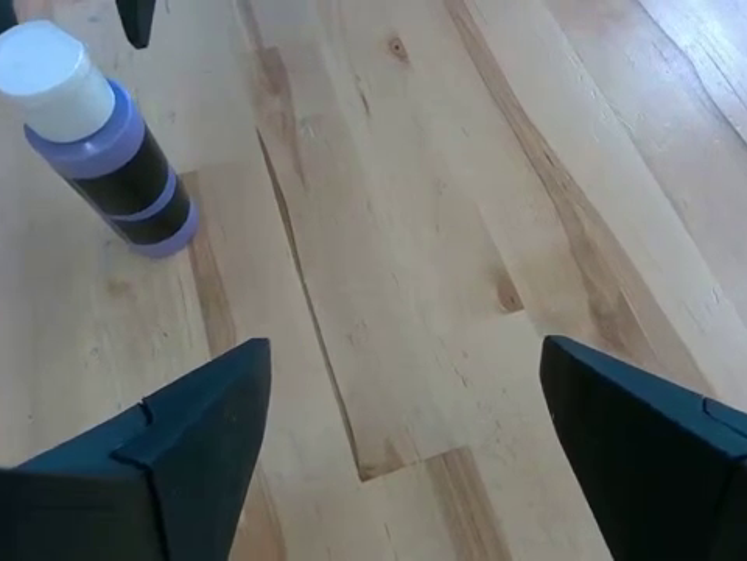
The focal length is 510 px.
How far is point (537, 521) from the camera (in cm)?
18.6
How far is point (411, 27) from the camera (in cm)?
27.7
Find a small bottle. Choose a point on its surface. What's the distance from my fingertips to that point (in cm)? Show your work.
Where the fingertips would meet: pixel (419, 364), depth ≈ 10.9 cm
Small bottle: pixel (87, 133), depth ≈ 15.2 cm
Ahead = object depth - fingertip depth = 15.2 - 10.9 = 4.3 cm
Right of the fingertips ≈ -9.6 cm
Down from the fingertips ≈ -6.2 cm
Total distance = √(ahead² + right² + down²) = √(4.3² + (-9.6)² + (-6.2)²) = 12.2 cm
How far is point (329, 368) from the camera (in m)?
0.206
